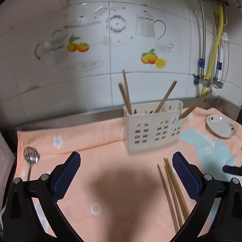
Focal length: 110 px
> the peach towel at 107,141 further than 70 centimeters from cam
Yes or no?
no
> Quick one: depth of the yellow hose at 213,56?
About 32.5 centimeters from the camera.
> Could you check if the cream utensil holder at 153,126 is closer to the camera than 10 centimeters? Yes or no?
no
> Depth to the surface at 189,55, please.
I'd estimate 35.1 centimeters.
> Depth of the metal spoon at 30,158 from the viewer?
29.1 centimeters.
> Please tell me whether the white saucer at 221,126 or the surface at 79,77 is farther from the camera.
That's the white saucer at 221,126.
> Given the surface at 137,200 and the surface at 71,145, return the one closer to the camera.
the surface at 137,200
